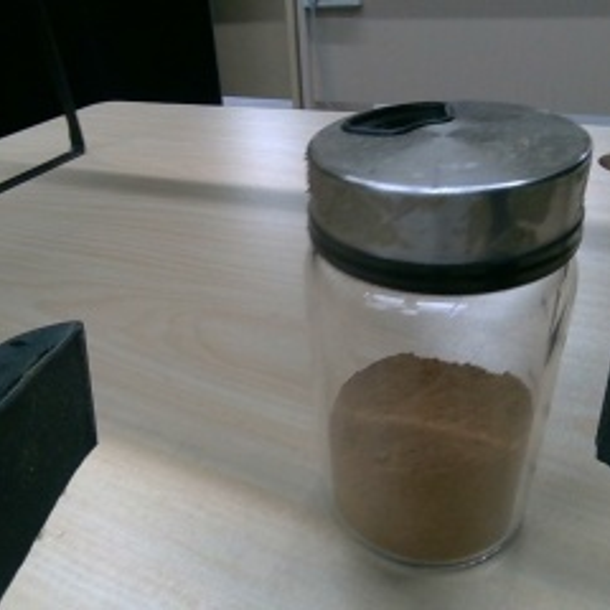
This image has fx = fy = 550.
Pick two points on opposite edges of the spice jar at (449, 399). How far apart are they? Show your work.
Actual span ≈ 11.4 cm
Edge pixels: (449, 105), (449, 565)
Span in pixels = 565 − 105 = 460 px
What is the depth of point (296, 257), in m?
0.295
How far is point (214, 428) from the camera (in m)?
0.197
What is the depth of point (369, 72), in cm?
163.2
